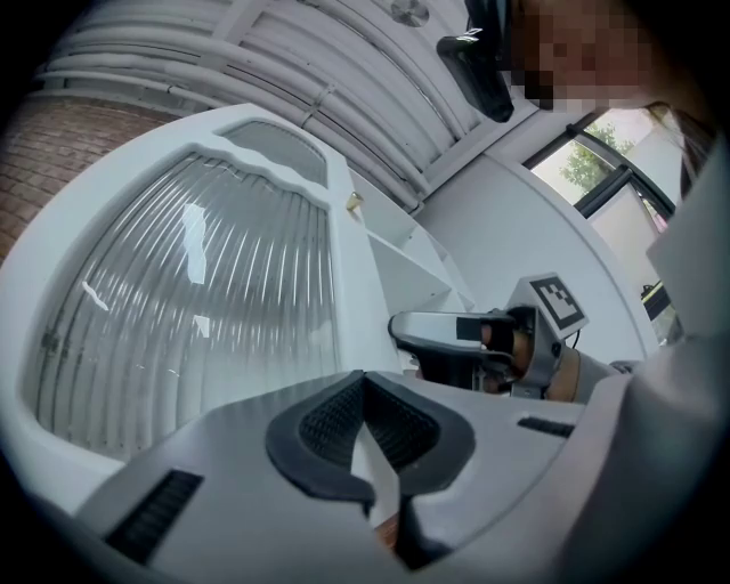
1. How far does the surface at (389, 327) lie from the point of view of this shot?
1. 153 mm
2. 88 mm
1
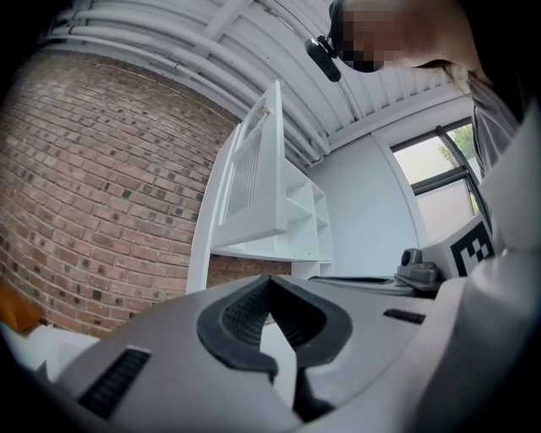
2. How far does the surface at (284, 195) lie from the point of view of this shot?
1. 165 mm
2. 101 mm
1
